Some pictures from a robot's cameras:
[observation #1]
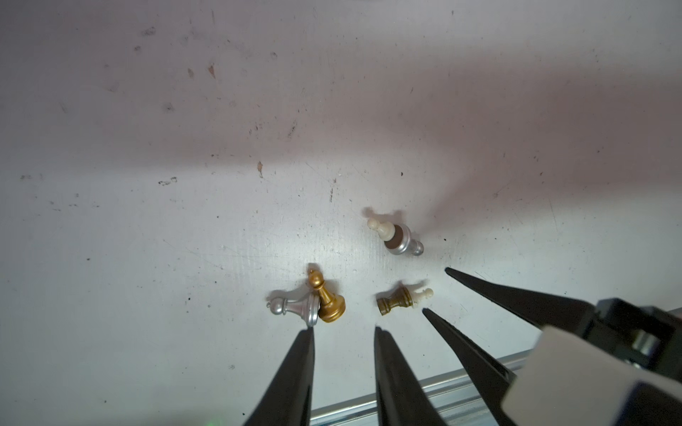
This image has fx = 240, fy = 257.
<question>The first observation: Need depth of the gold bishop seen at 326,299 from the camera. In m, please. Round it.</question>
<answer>0.20 m</answer>
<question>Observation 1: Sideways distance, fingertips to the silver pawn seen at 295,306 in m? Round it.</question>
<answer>0.04 m left</answer>
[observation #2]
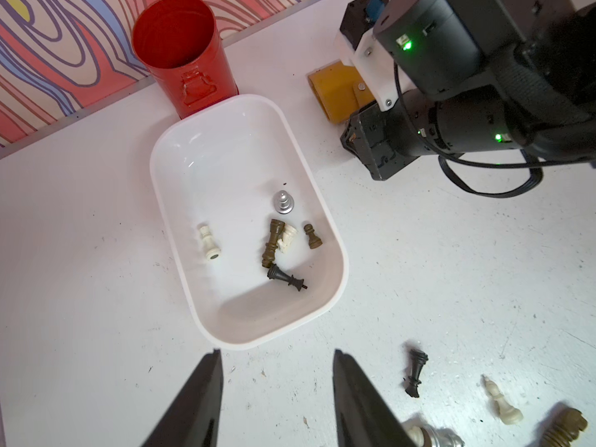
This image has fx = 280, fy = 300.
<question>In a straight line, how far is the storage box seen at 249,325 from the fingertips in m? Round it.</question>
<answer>0.24 m</answer>
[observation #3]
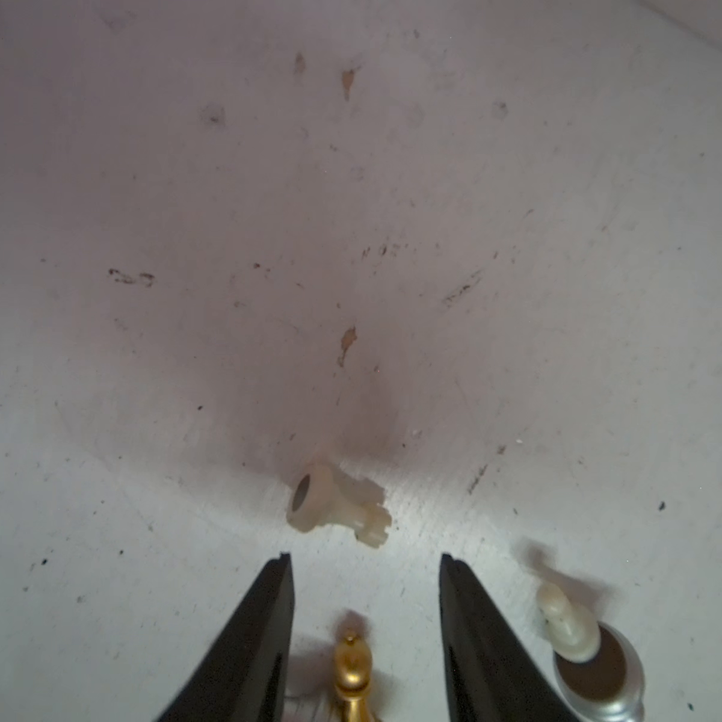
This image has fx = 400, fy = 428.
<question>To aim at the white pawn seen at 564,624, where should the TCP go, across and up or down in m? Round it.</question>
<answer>0.06 m right, 0.04 m down</answer>
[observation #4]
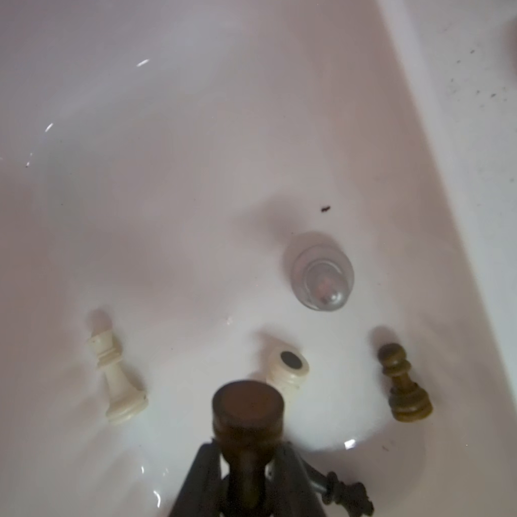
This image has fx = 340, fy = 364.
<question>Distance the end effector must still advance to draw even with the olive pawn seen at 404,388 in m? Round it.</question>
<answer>0.04 m</answer>
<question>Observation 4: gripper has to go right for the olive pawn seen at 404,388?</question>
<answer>yes</answer>
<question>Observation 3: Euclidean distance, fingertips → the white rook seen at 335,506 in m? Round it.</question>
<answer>0.02 m</answer>
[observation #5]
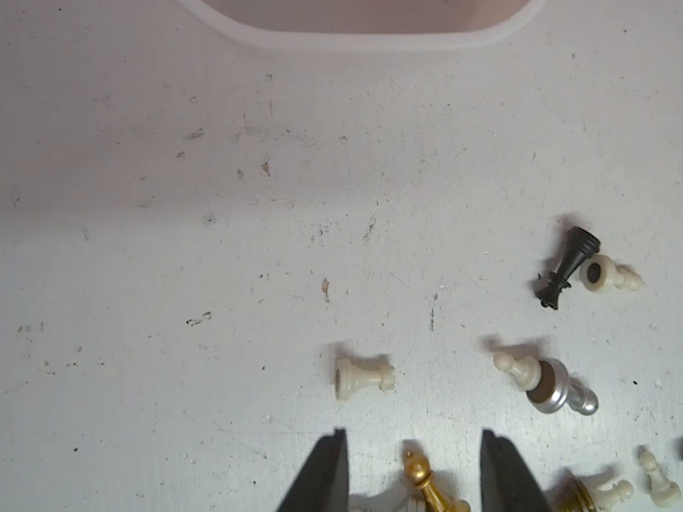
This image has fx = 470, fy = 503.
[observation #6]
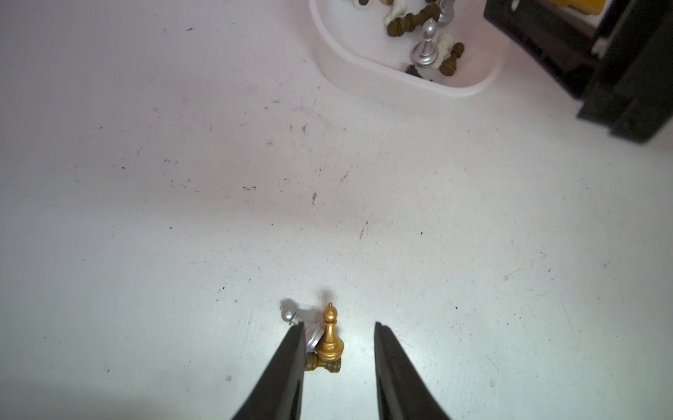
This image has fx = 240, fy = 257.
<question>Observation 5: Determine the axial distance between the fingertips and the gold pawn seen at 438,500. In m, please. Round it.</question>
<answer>0.08 m</answer>
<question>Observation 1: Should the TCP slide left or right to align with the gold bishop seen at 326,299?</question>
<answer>left</answer>
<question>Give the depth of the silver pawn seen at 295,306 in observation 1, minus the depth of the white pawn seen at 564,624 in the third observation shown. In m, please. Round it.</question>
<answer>0.07 m</answer>
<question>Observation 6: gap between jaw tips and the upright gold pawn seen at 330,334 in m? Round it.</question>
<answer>0.13 m</answer>
